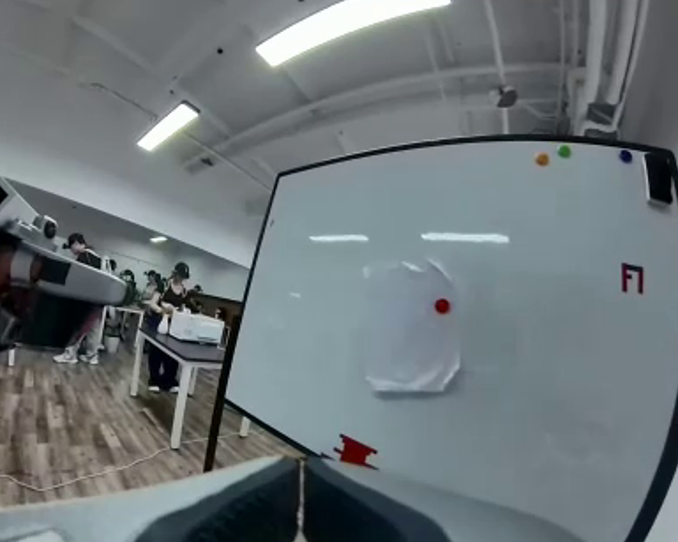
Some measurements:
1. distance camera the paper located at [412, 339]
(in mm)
approx. 583 millimeters
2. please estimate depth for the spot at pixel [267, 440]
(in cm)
approx. 220.4 centimeters
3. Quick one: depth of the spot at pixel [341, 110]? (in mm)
approx. 3028 millimeters
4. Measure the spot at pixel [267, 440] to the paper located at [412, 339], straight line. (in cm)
approx. 236.1 centimeters
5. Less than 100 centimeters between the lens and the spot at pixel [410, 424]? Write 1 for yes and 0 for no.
1
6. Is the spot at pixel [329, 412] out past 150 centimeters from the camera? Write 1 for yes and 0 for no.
0
